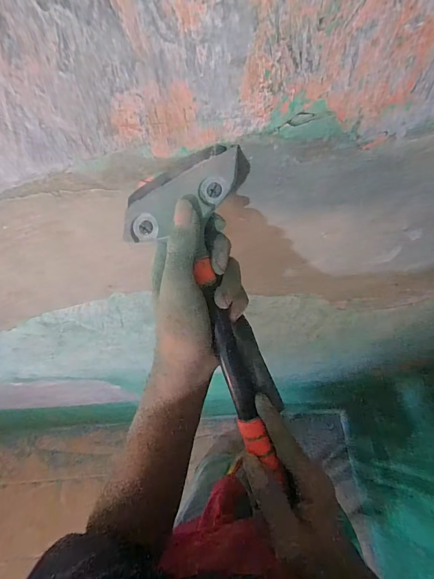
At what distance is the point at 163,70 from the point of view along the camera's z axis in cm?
20.9

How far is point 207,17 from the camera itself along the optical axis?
18.6 cm

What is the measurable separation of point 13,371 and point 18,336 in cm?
23.1

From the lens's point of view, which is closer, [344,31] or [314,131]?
[344,31]

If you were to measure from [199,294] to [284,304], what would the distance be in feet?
1.012

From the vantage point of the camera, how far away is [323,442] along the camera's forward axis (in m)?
1.712

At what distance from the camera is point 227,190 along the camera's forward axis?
26.3cm

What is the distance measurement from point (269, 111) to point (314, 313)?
411 millimetres

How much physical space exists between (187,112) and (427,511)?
4.391 feet

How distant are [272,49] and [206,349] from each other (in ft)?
0.660

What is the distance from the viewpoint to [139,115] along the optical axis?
0.235 metres

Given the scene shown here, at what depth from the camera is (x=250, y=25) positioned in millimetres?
191

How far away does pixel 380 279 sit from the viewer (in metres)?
0.491

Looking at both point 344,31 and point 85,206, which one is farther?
point 85,206

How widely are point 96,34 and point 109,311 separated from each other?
38.1 cm

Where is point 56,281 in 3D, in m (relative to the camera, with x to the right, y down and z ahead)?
(-0.194, -0.010, 0.432)

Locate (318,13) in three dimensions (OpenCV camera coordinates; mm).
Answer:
(54, -145, 188)

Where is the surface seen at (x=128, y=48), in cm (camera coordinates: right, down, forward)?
(-4.9, -13.3, 19.6)

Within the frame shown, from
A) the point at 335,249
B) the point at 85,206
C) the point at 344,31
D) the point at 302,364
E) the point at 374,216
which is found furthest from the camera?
the point at 302,364

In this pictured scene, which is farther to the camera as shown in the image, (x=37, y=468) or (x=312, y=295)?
(x=37, y=468)

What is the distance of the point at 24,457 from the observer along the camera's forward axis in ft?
5.836

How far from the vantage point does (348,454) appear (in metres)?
1.652

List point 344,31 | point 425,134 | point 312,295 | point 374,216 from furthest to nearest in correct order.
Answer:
point 312,295 > point 374,216 > point 425,134 > point 344,31
